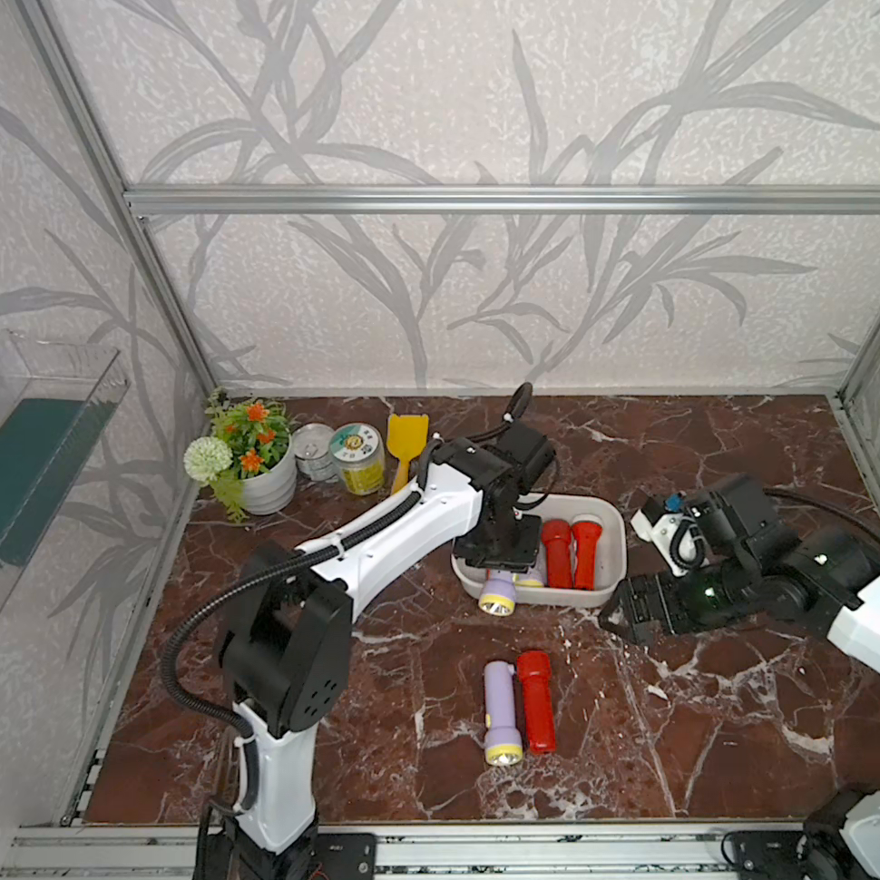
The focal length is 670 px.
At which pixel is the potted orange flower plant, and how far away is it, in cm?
(248, 458), 96.9 cm
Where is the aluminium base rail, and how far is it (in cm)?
(125, 872), 76.5 cm
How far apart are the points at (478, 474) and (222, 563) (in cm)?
57.0
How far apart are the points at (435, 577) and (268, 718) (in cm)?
48.8
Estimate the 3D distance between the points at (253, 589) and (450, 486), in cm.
20.4
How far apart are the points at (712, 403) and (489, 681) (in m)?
0.66
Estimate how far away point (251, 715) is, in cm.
53.9
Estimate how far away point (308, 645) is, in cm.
48.5
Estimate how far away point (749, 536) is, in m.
0.58
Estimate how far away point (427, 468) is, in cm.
63.2
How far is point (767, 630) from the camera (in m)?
0.94
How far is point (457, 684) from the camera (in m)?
0.89
